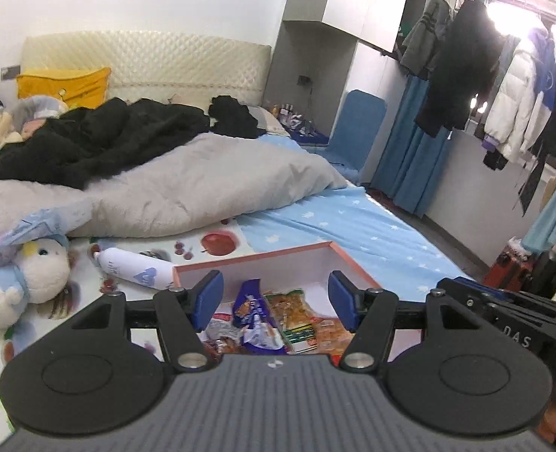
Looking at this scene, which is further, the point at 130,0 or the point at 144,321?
the point at 130,0

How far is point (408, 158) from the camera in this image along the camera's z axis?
226.0cm

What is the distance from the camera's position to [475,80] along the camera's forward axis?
3.682 ft

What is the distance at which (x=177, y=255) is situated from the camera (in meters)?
0.618

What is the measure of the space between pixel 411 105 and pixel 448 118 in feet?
3.161

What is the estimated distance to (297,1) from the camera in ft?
5.020

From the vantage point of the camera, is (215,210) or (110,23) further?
(110,23)

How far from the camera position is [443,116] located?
4.315 ft

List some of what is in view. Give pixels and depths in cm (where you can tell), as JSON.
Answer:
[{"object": "open pink-rimmed box", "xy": [262, 258], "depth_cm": 52.3}, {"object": "grey duvet", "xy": [202, 185], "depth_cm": 73.5}, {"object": "blue-and-white packet", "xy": [256, 323], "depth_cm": 45.4}, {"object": "orange packet", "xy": [290, 312], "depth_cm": 53.8}, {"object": "plush toy", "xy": [24, 276]}, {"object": "white bottle", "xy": [134, 270], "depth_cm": 49.3}]

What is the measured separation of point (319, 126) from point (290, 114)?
0.262 metres

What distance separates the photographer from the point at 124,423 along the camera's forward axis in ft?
0.125

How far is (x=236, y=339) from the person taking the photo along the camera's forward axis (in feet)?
1.398

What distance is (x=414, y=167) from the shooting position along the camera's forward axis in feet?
7.250

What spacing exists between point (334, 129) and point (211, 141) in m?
1.319

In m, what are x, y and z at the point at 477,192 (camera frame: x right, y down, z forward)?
(1.635, -0.249, 1.886)

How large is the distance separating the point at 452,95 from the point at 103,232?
1633 millimetres

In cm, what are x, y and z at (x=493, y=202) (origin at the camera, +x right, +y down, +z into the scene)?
(171.1, -16.0, 176.8)

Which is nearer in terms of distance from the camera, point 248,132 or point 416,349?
point 416,349
